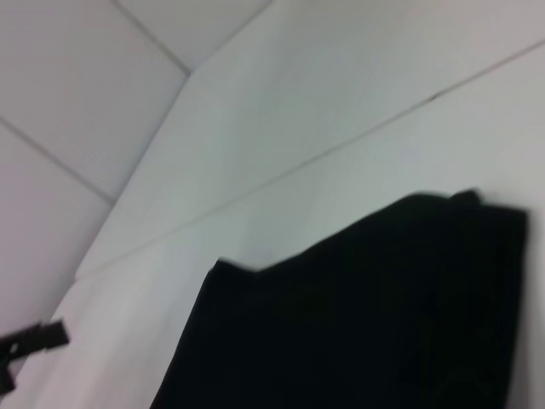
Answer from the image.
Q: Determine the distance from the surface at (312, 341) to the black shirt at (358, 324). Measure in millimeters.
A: I'd say 36mm.
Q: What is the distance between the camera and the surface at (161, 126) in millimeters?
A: About 1115mm from the camera.
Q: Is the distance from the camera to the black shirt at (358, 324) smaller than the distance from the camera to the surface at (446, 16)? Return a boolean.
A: True
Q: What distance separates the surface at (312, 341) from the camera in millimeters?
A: Roughly 333mm from the viewpoint.
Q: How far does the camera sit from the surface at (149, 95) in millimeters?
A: Roughly 1117mm from the viewpoint.
